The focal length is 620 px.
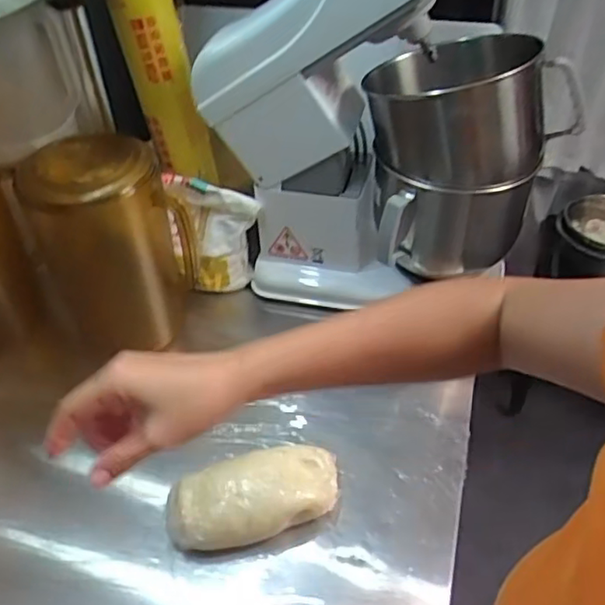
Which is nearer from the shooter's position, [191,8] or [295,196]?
[295,196]

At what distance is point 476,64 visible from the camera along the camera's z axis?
0.952 m

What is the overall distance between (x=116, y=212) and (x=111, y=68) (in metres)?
0.472

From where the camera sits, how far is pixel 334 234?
3.181ft

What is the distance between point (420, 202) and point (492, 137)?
0.125 metres

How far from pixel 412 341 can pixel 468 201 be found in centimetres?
41.8

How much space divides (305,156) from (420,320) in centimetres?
49.2

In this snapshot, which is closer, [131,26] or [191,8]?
[131,26]

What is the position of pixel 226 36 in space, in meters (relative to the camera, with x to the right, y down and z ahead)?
(-0.097, -0.342, 0.800)

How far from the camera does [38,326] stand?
101.7 centimetres

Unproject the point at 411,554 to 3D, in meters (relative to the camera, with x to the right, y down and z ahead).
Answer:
(0.127, 0.293, 0.724)

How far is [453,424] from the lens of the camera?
854mm

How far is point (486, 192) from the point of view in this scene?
80.6cm

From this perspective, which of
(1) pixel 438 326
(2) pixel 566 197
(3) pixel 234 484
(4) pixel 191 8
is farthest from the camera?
(2) pixel 566 197

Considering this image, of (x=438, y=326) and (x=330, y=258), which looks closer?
(x=438, y=326)

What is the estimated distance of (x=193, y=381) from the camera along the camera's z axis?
41.4cm

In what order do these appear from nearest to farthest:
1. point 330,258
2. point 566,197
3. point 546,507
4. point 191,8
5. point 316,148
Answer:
point 316,148 → point 330,258 → point 191,8 → point 546,507 → point 566,197

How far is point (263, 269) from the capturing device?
1025 millimetres

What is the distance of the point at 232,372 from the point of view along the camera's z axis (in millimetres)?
422

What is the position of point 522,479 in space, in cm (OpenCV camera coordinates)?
(54.3, 43.7, 153.8)

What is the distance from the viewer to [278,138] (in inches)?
34.40

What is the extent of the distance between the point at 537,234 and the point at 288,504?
1.564 m

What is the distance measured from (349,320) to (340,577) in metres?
0.404
